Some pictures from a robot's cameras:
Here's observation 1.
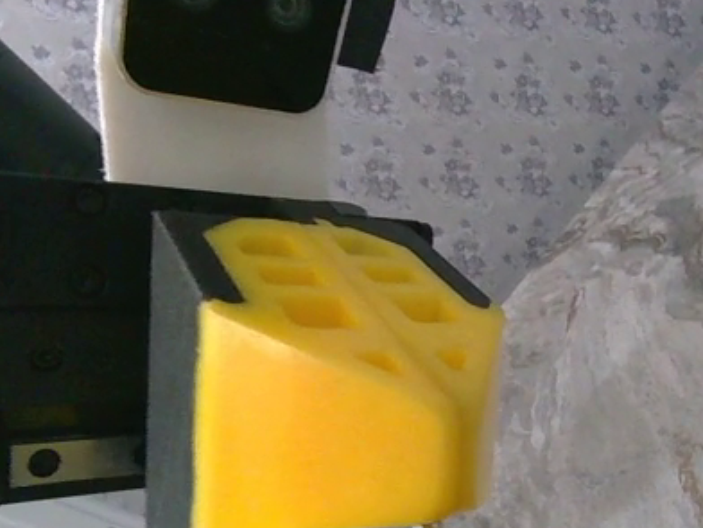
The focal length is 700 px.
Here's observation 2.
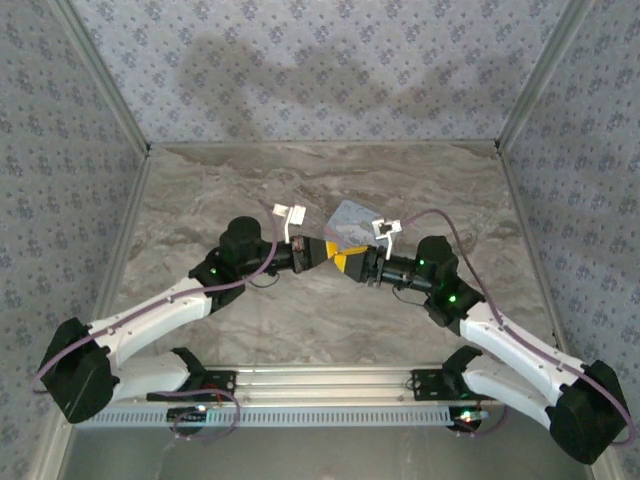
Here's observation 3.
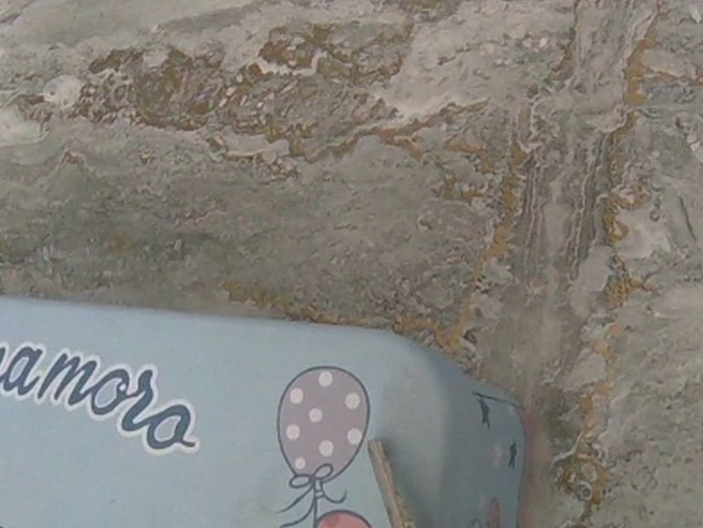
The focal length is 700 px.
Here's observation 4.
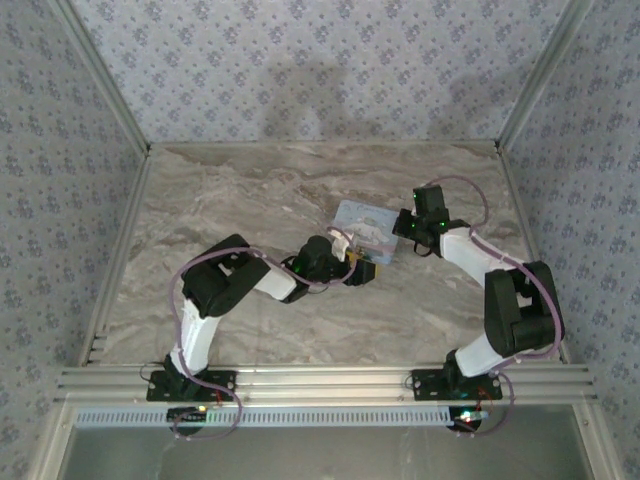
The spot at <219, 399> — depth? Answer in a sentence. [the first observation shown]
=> From where the picture was taken, the spot at <219, 399> is about 9.0 cm away.
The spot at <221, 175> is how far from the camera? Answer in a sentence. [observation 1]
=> The range from the camera to the spot at <221, 175> is 15.2 cm.
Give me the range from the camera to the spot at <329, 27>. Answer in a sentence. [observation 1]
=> Seen from the camera, the spot at <329, 27> lies at a depth of 15.0 cm.
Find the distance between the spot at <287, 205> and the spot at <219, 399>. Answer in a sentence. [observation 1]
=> In the real scene, the spot at <287, 205> and the spot at <219, 399> are separated by 6.3 cm, point to point.
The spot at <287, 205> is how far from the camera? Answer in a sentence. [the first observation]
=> From where the picture was taken, the spot at <287, 205> is about 14.6 cm away.
